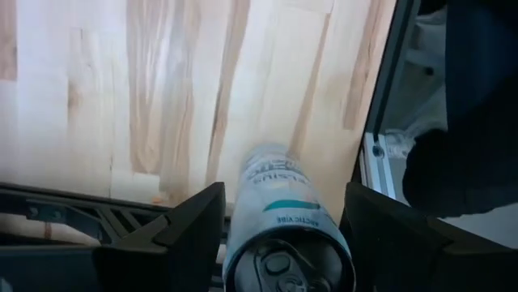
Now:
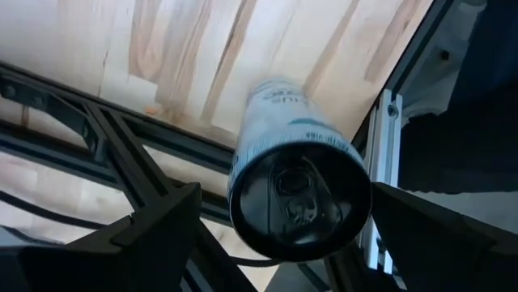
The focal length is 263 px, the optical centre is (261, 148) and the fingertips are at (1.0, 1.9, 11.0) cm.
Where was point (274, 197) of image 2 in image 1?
[263, 279]
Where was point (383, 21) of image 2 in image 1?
[345, 76]
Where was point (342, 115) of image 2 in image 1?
[332, 167]
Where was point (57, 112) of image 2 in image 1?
[74, 222]
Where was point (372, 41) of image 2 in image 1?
[341, 94]
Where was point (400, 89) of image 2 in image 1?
[380, 128]
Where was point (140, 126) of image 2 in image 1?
[148, 217]
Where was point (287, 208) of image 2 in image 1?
[278, 286]
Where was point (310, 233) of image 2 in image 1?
out of view
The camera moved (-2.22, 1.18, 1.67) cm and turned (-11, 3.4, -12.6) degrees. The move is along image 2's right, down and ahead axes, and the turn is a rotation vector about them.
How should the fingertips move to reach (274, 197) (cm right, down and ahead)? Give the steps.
Same point in image 1: (263, 279)
Lens distortion: small
Without the rotation = (263, 279) rotated by (11, -3.4, 12.6) degrees = (226, 217)
Disparity in x = 226 - 274 = -48 px
Pixels from centre = 226 - 261 = -35 px
Depth = (focal length * move right - pixels from centre * move ahead) / disparity = (263 * (-2.22) - (-35) * 1.67) / (-48) = (-583.86 - (-58.45)) / (-48) = -525.41 / (-48) = 10.9 cm
Right of the camera = (x - centre x) * depth / focal length = (274 - 261) * 10.9 / 263 = 0.5 cm
Down from the camera = (y - centre y) * depth / focal length = (197 - 148) * 10.9 / 263 = 2.0 cm
Offset = (right, down, depth) - fingertips = (0.5, 2.0, 10.9) - (1.0, 1.9, 11.0) = (-0.5, 0.1, -0.1) cm
Is that point where the fingertips would close? yes
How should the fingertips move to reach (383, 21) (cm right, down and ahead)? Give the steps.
Same point in image 1: (345, 76)
Lens distortion: small
Without the rotation = (345, 76) rotated by (11, -3.4, 12.6) degrees = (353, 41)
Disparity in x = 353 - 383 = -30 px
Pixels from centre = 353 - 261 = 92 px
Depth = (focal length * move right - pixels from centre * move ahead) / disparity = (263 * (-2.22) - 92 * 1.67) / (-30) = (-583.86 - 153.64) / (-30) = -737.5 / (-30) = 24.6 cm
Right of the camera = (x - centre x) * depth / focal length = (383 - 261) * 24.6 / 263 = 11.4 cm
Down from the camera = (y - centre y) * depth / focal length = (21 - 148) * 24.6 / 263 = -11.9 cm
Offset = (right, down, depth) - fingertips = (11.4, -11.9, 24.6) - (1.0, 1.9, 11.0) = (10.4, -13.8, 13.6) cm
Is that point where the fingertips would close? no
